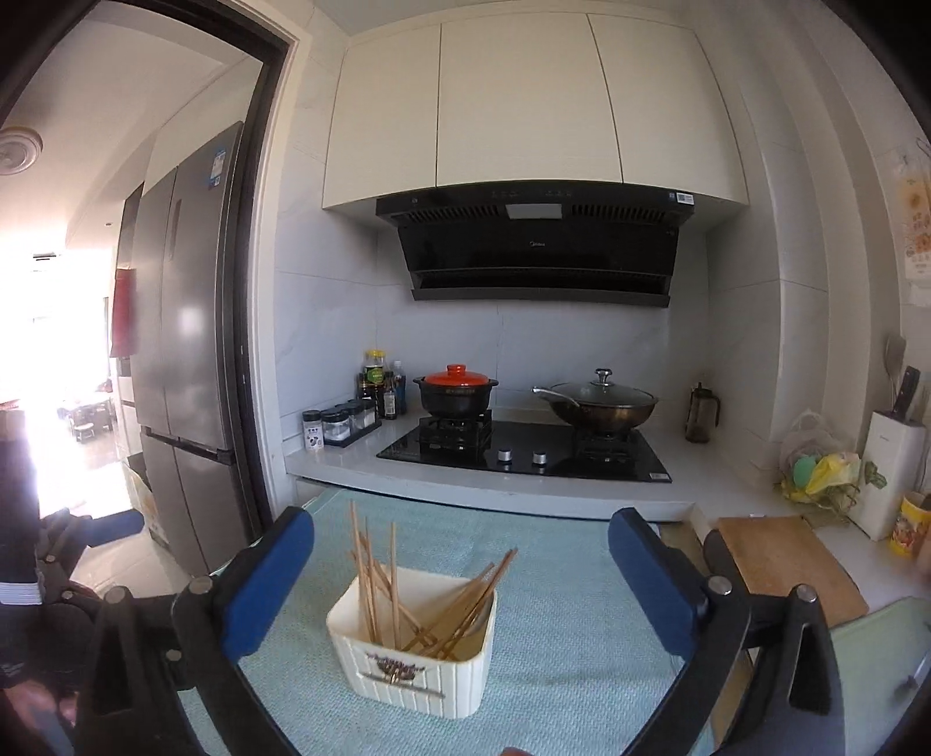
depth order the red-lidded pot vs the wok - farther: the red-lidded pot
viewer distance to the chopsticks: 14.9 inches
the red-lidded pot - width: 7.9 inches
